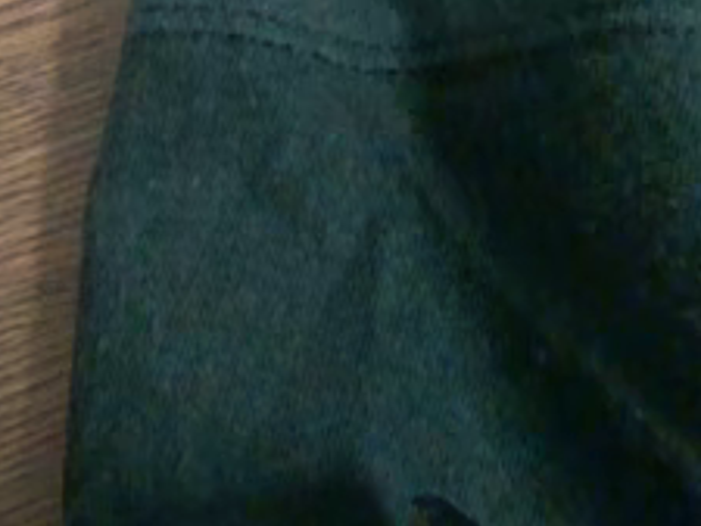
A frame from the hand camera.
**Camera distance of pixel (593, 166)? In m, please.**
around 0.114 metres

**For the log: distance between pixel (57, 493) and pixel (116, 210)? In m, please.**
around 0.031 metres

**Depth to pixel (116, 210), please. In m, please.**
around 0.110 metres

